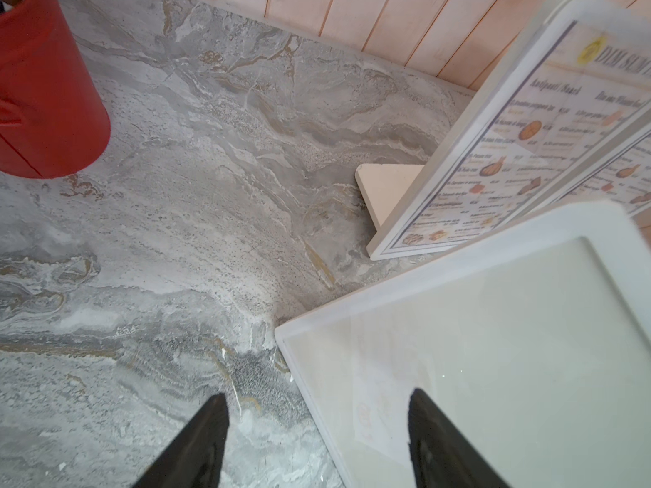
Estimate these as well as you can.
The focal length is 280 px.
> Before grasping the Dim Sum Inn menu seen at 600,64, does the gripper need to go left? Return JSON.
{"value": false}
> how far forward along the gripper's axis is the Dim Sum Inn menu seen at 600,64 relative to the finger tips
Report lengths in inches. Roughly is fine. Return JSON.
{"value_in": 5}
